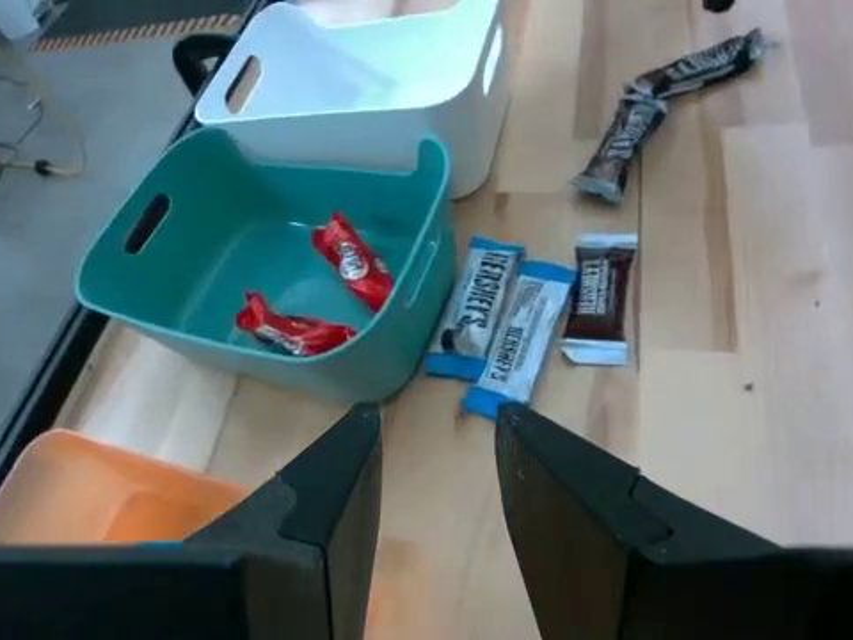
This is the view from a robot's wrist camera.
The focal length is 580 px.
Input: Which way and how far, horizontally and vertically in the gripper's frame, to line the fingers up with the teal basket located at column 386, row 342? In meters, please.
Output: Left 0.011 m, down 0.042 m.
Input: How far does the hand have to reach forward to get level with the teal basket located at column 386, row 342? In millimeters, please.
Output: 150 mm.
